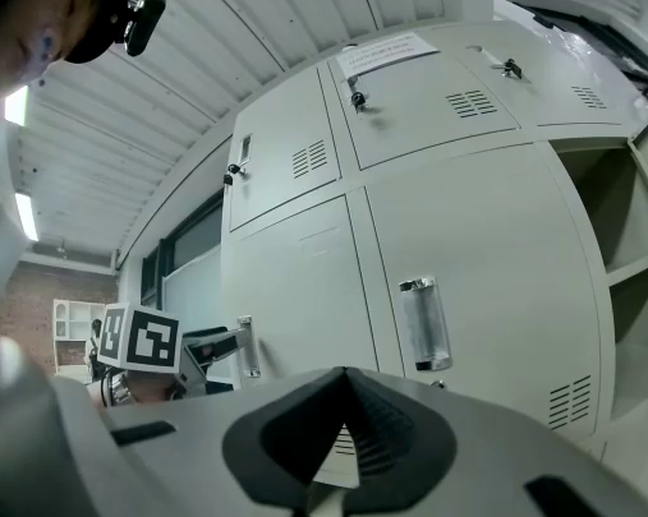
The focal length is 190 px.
Give me the depth of the point at x=458, y=384. Use meters. 0.159m
Would you say the point at x=481, y=349 is behind the point at x=288, y=329, depth-wise, from the camera's view? no
How much farther off is the point at x=194, y=121 than the point at x=441, y=372? Use meters. 1.247m
Say the depth of the point at x=330, y=148. Use meters. 0.316m
In this picture, how far from the camera is the point at x=182, y=189? Use meters. 1.850m
